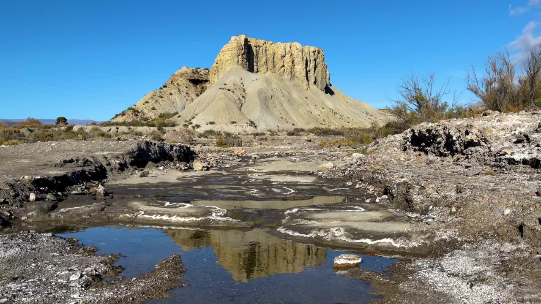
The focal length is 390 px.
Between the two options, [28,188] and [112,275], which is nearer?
[112,275]

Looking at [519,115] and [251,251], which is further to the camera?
[519,115]

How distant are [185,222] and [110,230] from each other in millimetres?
1591

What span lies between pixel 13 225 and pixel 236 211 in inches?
197

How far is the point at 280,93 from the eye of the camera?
201 feet

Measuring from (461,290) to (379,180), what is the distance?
7.57 m

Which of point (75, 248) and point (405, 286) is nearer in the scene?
point (405, 286)

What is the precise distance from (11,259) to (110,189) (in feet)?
23.2

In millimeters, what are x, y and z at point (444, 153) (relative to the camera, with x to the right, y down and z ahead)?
(5830, 64, 12969)

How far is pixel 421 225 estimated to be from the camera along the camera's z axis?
732 centimetres

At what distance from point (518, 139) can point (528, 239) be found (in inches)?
198

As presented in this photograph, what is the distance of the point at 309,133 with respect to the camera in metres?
48.1

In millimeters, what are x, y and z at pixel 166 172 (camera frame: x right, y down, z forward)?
(-4501, 867, 16672)

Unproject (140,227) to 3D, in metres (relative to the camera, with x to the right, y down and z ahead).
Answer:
(-2.88, 1.68, 8.54)

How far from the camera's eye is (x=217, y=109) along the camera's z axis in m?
53.4

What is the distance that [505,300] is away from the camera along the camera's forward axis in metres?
4.41

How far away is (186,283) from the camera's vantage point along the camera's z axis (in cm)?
532

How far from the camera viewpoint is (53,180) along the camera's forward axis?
1211 centimetres

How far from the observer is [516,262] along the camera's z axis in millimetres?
5379

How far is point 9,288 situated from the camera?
480 cm

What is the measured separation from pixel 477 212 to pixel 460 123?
6.50 m

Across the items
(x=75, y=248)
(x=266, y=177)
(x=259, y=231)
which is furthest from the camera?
(x=266, y=177)

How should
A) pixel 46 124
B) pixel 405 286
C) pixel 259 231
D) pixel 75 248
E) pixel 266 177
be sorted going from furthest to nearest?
pixel 46 124
pixel 266 177
pixel 259 231
pixel 75 248
pixel 405 286
